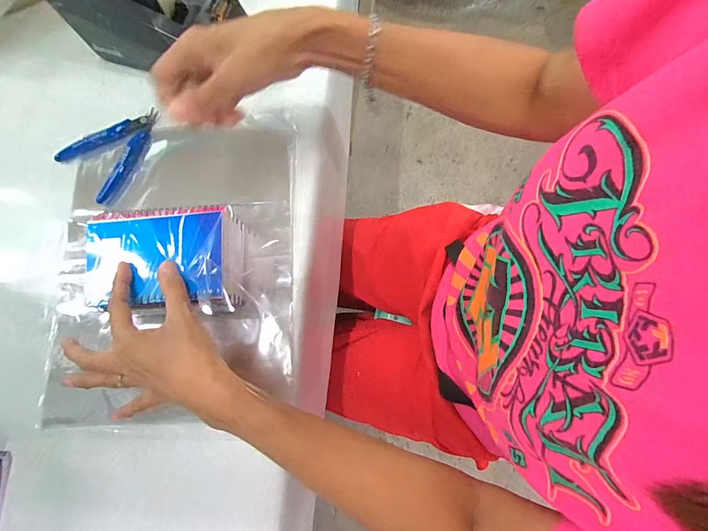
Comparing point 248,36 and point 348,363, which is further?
point 348,363

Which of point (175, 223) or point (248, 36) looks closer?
point (248, 36)

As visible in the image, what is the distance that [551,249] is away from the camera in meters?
0.243

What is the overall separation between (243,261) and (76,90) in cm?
31.0

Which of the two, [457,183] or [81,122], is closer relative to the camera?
[81,122]

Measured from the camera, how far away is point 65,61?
455mm

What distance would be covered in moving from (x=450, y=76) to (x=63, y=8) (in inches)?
16.04

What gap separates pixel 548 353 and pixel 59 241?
1.612ft

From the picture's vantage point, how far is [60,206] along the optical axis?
1.374 feet

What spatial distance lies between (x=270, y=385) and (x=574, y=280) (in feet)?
1.113

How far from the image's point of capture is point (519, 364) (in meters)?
0.244

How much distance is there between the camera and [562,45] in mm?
1260

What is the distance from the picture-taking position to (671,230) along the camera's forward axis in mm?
174

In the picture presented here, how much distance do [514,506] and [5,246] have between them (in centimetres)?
56.0

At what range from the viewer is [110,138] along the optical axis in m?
0.431

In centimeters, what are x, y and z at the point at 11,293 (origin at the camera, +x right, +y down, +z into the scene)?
(-36.8, 3.0, 39.6)

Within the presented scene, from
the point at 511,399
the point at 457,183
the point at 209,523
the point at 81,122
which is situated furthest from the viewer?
the point at 457,183

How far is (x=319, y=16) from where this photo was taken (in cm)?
27.9

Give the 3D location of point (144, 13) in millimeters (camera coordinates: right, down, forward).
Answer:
(-212, -255, 375)

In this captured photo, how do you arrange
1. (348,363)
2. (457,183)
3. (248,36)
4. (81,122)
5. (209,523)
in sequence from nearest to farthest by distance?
(248,36), (209,523), (81,122), (348,363), (457,183)

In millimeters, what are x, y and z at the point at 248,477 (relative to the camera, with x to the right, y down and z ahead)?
(-101, 201, 351)

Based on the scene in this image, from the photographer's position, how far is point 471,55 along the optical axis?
0.309 metres

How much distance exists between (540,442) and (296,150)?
35.3cm
